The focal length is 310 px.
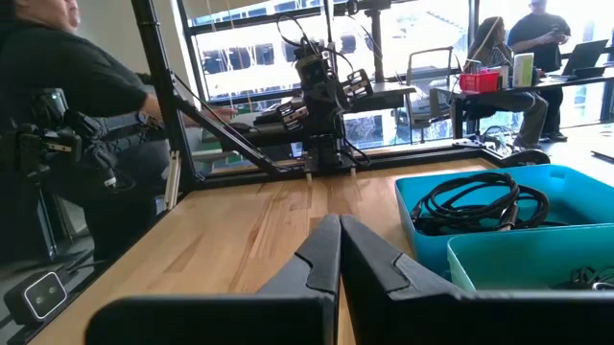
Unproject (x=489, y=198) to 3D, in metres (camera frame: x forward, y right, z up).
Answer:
(0.486, 0.277, -0.041)

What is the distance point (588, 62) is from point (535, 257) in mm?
3005

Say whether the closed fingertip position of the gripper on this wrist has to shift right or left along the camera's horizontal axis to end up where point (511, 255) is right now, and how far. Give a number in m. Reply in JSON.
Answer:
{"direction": "right", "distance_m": 0.197}

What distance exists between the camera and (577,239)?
12.21 inches

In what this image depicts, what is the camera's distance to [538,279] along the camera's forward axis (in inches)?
12.82

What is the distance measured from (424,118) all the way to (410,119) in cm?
15.6

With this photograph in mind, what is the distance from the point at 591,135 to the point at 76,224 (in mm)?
5275

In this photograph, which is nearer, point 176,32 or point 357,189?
point 357,189

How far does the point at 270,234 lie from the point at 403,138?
304.4 centimetres

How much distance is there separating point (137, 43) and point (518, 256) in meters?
3.762

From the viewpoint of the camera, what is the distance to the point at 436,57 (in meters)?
3.281

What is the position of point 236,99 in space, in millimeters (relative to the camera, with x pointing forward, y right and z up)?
(3685, -913, 879)

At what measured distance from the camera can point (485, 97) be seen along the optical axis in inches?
90.41

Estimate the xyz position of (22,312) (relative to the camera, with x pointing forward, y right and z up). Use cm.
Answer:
(36.3, -34.2, -16.5)

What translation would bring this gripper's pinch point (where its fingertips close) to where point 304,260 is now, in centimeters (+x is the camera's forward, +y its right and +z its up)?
(-3.8, -1.3, -0.1)

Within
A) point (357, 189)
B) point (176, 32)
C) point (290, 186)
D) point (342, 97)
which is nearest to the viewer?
point (342, 97)

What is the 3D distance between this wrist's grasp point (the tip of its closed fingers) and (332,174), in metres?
0.669

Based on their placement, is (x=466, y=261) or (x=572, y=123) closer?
(x=466, y=261)

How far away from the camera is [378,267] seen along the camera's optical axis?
2.66 inches

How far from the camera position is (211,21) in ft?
11.338

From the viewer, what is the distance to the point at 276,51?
3.558 meters

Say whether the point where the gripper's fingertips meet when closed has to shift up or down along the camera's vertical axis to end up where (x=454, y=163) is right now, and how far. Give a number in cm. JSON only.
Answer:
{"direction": "up", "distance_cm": 4.2}

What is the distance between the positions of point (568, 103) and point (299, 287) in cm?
450.8

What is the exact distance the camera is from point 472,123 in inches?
111.82

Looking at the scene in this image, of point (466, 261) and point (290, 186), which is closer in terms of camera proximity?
point (466, 261)

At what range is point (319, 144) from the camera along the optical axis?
767 millimetres

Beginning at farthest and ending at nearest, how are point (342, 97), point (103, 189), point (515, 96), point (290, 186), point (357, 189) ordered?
point (515, 96)
point (103, 189)
point (290, 186)
point (357, 189)
point (342, 97)
